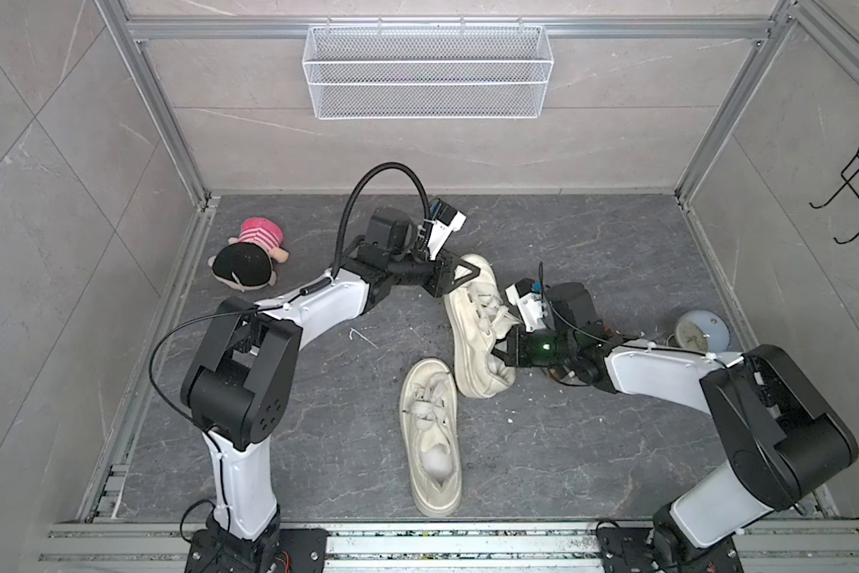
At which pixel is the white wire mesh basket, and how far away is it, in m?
(342, 81), 0.956 m
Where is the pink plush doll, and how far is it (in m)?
(250, 257), 1.001 m
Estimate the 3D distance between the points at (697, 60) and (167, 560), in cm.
127.4
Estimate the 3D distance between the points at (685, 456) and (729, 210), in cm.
56.4
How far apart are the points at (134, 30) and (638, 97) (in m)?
0.994
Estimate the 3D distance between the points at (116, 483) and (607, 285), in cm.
97.2
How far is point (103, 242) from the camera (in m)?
0.914
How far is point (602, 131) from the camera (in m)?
1.128
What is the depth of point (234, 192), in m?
1.244
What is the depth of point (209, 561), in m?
0.745
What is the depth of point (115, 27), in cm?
90.6
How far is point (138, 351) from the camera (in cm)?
102.2
